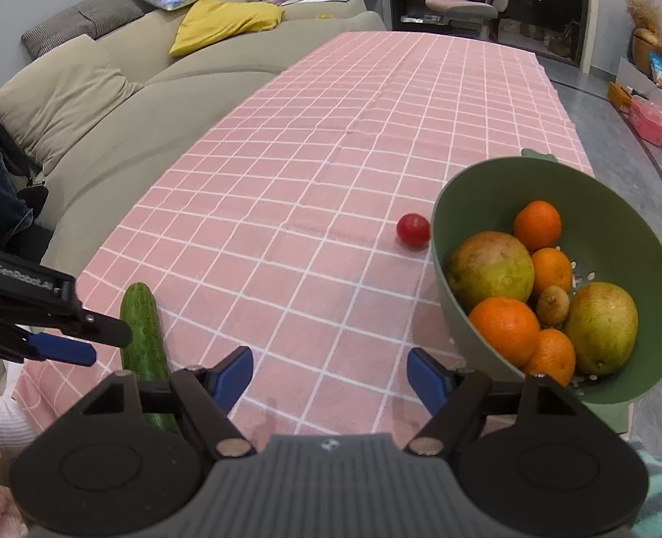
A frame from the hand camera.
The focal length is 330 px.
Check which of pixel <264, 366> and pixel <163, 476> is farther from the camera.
Pixel <264, 366> lies farther out.
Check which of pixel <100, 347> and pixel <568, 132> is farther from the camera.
Pixel <568, 132> lies farther out.
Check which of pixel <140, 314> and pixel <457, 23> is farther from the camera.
Pixel <457, 23> lies farther out.
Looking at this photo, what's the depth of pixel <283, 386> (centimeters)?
Roughly 22.2 cm.
